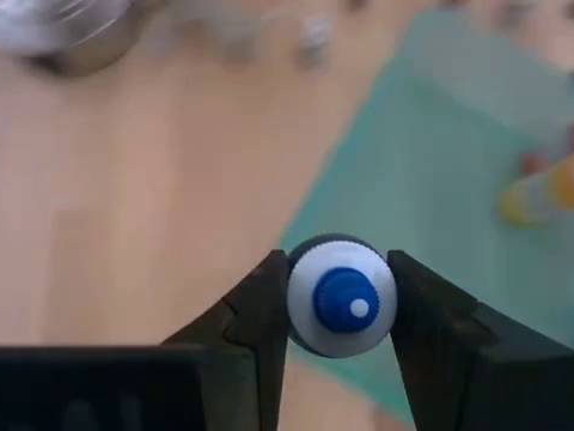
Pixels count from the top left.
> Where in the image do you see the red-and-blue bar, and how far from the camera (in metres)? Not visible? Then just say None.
None
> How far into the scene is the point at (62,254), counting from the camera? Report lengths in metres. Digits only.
0.296
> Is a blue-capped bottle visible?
Yes.
